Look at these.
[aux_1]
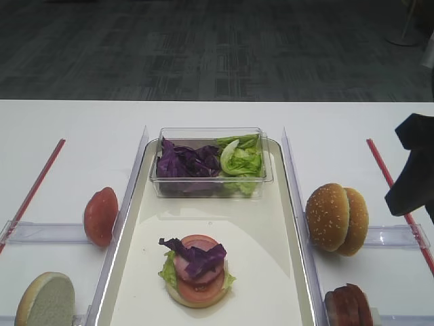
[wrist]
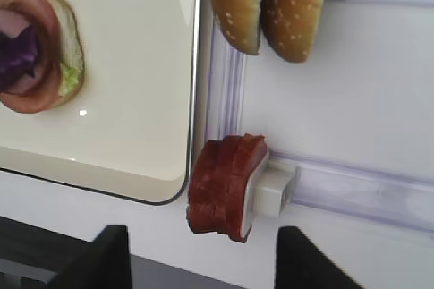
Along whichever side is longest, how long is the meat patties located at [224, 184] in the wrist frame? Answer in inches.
2.4 in.

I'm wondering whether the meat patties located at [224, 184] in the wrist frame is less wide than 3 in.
Yes.

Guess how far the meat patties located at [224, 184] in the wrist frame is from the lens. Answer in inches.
9.7 in.

